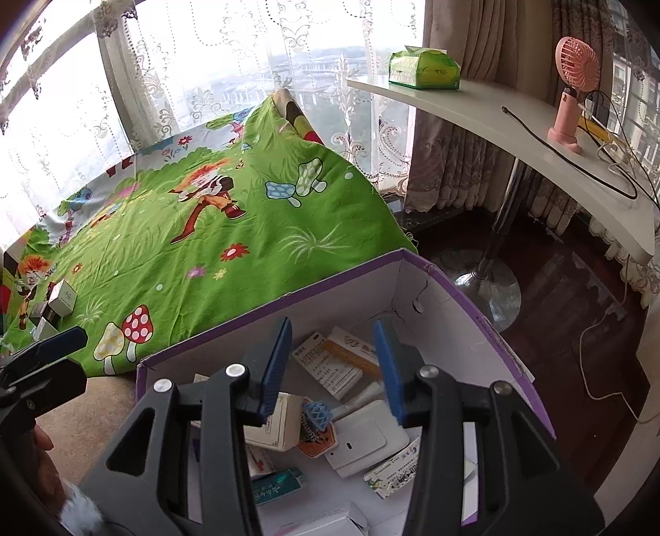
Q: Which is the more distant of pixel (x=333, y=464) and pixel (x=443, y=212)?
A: Pixel (x=443, y=212)
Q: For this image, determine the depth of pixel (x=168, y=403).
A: 5.4 centimetres
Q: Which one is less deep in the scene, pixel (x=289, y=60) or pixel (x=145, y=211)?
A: Pixel (x=145, y=211)
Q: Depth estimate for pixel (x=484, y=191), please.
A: 100.4 centimetres
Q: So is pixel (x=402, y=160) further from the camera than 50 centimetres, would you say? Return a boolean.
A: True
